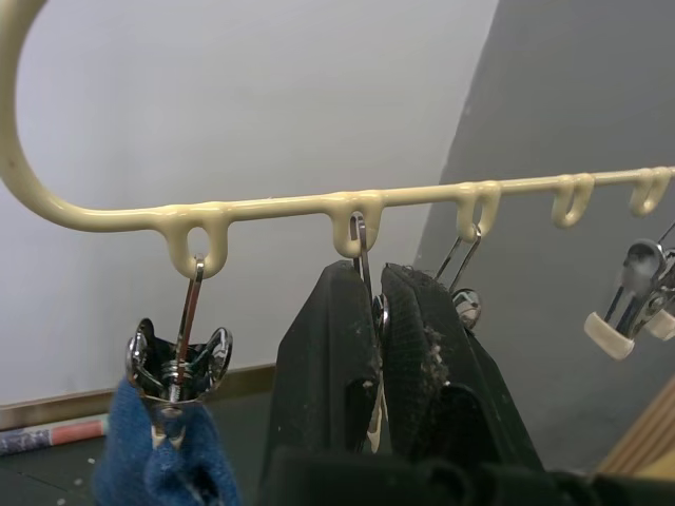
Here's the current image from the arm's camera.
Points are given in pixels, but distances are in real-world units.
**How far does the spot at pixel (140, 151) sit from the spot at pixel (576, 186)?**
25.2 inches.

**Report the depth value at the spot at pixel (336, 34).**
26.8 inches.

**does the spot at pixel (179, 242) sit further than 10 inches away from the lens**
No.

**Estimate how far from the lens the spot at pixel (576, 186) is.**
6.3 inches.

